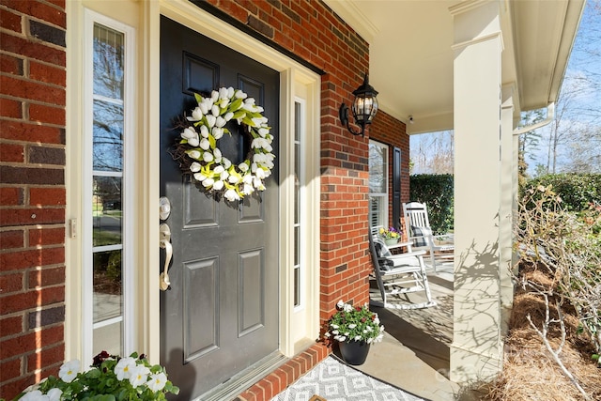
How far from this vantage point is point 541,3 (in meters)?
2.48

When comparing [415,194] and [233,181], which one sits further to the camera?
[415,194]

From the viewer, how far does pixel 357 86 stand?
2.73 meters

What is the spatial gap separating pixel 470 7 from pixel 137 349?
2.95m

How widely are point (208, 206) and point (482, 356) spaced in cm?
204

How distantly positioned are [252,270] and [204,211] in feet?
1.81

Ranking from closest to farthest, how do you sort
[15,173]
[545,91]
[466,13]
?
[15,173] < [466,13] < [545,91]

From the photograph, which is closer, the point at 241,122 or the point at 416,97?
the point at 241,122

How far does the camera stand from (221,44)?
1.76 m

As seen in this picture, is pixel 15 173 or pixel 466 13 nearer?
pixel 15 173

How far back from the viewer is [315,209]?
238 centimetres

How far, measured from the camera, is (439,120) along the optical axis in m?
5.88

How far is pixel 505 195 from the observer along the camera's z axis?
130 inches

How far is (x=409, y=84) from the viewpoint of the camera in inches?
173

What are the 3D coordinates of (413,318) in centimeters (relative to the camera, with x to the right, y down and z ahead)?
(118, 123, 309)

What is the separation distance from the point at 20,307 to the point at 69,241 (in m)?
0.25

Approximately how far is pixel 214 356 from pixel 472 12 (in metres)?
2.84

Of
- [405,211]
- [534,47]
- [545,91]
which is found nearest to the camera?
[534,47]

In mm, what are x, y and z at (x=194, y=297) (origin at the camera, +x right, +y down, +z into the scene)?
(-579, 530, 1624)

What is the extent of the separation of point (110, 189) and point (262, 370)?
1.45 metres

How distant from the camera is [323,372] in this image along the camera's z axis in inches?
85.0

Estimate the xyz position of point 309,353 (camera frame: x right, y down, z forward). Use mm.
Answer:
(67, 1146, 2217)

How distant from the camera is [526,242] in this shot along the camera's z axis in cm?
200
